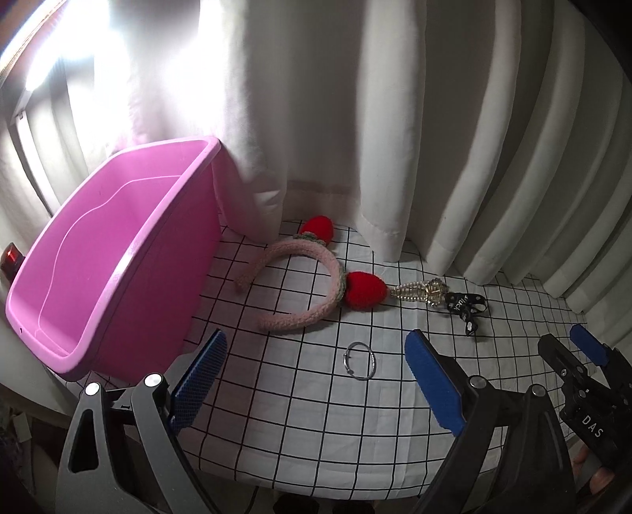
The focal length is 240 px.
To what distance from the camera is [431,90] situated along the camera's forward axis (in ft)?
0.74

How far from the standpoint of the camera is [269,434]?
23.7 centimetres

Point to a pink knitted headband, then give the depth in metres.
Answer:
[311, 273], 0.392 metres

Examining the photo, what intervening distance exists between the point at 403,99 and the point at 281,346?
338mm

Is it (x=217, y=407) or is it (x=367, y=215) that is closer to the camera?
(x=217, y=407)

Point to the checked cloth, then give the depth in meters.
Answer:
[316,435], 0.241 meters

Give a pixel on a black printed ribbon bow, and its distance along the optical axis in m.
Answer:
(465,308), 0.333 m

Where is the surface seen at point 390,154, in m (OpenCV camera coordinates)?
(0.091, -0.135, 0.267)

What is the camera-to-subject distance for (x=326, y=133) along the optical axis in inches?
13.20

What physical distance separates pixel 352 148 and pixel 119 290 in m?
0.35

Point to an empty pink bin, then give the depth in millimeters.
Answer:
(119, 269), 148 millimeters

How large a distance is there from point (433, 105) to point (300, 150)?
219 millimetres

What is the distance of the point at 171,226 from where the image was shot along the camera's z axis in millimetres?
231

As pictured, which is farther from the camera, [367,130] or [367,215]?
[367,215]

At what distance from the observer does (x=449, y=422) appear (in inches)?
2.39

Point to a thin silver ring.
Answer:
(360, 360)

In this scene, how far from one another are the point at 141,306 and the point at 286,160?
0.916 ft

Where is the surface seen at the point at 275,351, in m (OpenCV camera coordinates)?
(-0.056, 0.117, 0.308)

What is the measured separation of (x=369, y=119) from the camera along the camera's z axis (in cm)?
26.7

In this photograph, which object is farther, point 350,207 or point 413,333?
point 350,207

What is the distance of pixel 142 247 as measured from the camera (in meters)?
0.17

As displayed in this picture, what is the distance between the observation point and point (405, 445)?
0.755ft
